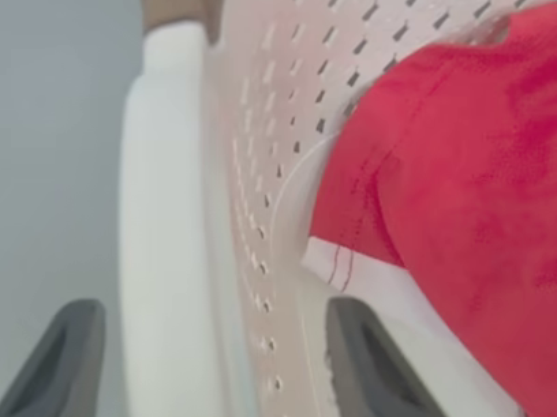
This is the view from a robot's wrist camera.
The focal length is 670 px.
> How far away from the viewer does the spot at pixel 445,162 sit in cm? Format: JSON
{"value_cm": 19.3}
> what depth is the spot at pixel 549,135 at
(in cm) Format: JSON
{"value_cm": 19.7}
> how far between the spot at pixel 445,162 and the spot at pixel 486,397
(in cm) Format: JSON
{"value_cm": 7.1}
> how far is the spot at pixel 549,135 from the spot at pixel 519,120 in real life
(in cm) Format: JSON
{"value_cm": 1.0}
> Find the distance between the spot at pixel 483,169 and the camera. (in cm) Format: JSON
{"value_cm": 19.5}
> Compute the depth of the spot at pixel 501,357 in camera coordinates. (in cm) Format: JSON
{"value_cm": 19.0}
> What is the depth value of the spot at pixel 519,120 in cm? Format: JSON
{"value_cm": 19.7}
